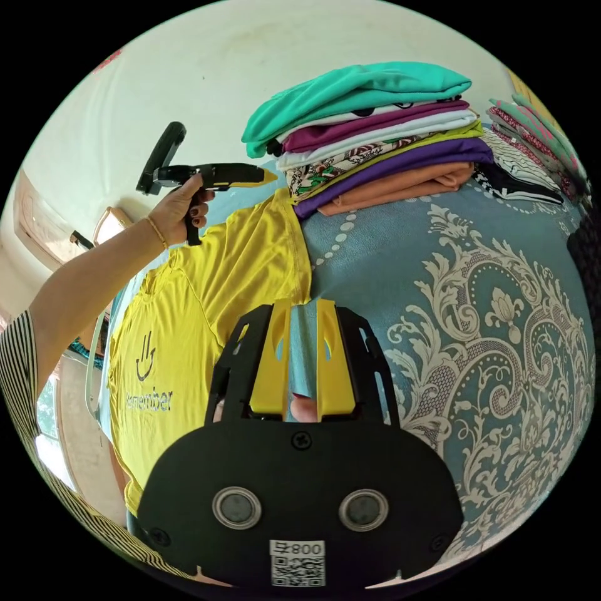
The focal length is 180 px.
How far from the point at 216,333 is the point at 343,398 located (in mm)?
215

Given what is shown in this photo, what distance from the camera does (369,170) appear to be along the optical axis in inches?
6.64

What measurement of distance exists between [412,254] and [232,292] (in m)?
0.26

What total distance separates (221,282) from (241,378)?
0.866 feet

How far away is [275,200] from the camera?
322 millimetres

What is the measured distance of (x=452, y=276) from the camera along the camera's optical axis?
14.5cm

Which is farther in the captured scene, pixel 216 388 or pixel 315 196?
pixel 315 196

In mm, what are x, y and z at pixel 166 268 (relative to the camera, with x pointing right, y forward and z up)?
(-419, 445, 117)

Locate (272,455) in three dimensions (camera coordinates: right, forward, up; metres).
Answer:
(-0.009, 0.040, -0.044)

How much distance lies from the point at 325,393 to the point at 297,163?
0.23 metres

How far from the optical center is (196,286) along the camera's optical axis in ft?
1.06

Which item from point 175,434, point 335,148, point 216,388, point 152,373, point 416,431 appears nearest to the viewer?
point 216,388

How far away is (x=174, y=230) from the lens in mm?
189

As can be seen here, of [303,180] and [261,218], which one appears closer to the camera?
[303,180]

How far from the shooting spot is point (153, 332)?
1.132ft

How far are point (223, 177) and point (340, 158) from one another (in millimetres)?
151

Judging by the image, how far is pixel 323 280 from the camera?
0.21m

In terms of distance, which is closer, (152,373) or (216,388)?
(216,388)

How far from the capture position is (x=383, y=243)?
19.6cm

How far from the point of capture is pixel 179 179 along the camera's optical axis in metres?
0.16

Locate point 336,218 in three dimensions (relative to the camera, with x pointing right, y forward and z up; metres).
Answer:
(0.053, 0.248, 0.136)

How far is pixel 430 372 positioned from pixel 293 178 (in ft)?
0.86

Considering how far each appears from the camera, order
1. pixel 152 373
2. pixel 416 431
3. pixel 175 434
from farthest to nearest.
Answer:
pixel 152 373 → pixel 175 434 → pixel 416 431
